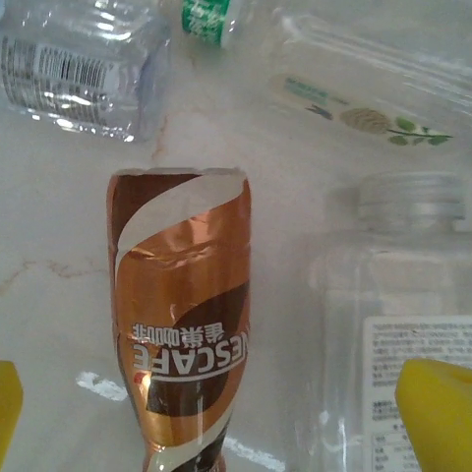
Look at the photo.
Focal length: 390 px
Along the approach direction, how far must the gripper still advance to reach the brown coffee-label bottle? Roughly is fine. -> ~0.04 metres
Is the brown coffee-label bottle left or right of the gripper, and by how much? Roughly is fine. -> left by 0.01 metres
